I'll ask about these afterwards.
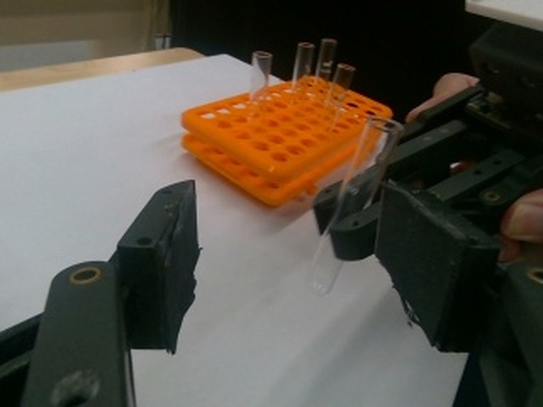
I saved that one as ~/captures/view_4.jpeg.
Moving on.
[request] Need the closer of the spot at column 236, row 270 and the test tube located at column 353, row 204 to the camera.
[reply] the test tube located at column 353, row 204
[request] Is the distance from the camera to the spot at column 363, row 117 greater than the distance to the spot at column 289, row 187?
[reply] yes
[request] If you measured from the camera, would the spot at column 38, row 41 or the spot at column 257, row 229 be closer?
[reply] The spot at column 257, row 229 is closer.
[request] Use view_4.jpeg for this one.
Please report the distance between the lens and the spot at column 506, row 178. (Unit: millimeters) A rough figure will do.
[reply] It's 165 mm away.
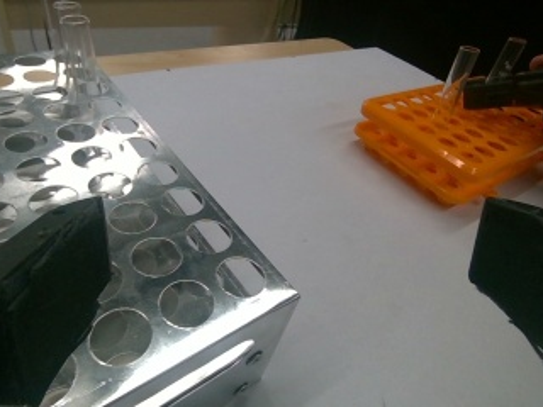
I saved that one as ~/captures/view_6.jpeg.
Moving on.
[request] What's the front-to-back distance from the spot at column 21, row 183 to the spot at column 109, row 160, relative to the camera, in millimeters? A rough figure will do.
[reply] Looks like 24 mm.
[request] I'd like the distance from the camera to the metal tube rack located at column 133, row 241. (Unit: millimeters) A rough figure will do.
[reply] The camera is 141 mm from the metal tube rack located at column 133, row 241.
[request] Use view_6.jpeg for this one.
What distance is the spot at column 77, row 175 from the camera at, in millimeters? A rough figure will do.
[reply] It's 161 mm away.
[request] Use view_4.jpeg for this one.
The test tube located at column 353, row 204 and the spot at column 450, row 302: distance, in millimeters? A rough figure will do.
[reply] Around 99 mm.
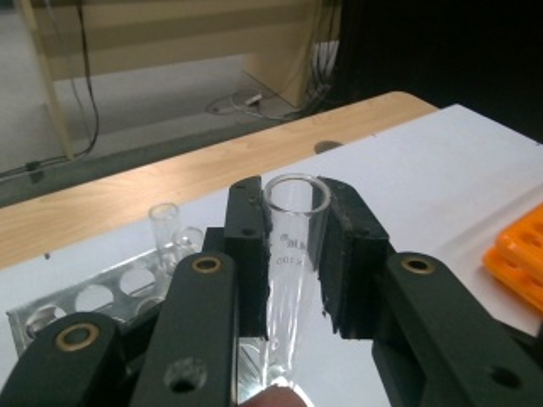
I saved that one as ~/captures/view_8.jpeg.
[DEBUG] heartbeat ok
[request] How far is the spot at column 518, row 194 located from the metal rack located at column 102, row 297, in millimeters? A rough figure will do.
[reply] Close to 438 mm.
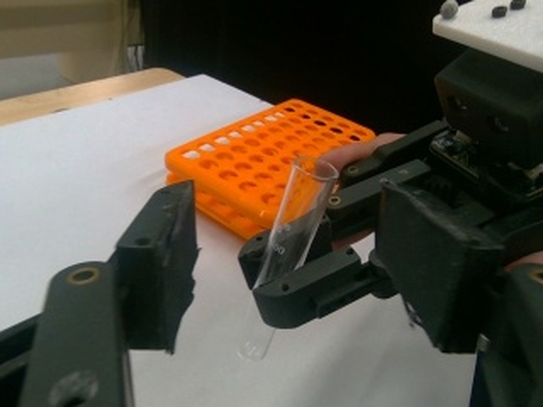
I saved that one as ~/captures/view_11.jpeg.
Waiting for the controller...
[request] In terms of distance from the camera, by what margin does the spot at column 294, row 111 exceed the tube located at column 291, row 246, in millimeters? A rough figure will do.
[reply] My estimate is 337 mm.
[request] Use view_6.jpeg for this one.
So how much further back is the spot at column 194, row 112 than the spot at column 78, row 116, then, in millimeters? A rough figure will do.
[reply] Something like 172 mm.
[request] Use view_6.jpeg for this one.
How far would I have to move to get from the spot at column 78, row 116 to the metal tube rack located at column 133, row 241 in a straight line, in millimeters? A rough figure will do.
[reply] It comes to 99 mm.
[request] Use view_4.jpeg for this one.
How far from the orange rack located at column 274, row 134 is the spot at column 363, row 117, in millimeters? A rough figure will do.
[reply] 136 mm
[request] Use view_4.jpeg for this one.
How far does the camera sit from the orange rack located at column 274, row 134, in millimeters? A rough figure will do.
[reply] It's roughly 341 mm from the lens.
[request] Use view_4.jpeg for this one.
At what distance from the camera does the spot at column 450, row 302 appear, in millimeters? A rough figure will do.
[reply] 73 mm, roughly.
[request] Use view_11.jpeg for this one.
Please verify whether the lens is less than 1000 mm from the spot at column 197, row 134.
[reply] yes
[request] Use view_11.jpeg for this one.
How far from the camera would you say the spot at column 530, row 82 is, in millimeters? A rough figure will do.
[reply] I'd say 123 mm.
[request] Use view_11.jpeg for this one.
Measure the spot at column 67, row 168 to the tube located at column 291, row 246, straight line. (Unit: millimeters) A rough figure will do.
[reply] Roughly 313 mm in a straight line.
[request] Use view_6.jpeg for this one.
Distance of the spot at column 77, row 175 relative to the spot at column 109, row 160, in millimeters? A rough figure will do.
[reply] approx 18 mm
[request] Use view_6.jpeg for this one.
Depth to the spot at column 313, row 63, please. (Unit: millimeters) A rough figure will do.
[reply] Estimated at 534 mm.
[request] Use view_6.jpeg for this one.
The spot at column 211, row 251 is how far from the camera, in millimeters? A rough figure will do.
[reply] 147 mm or so.
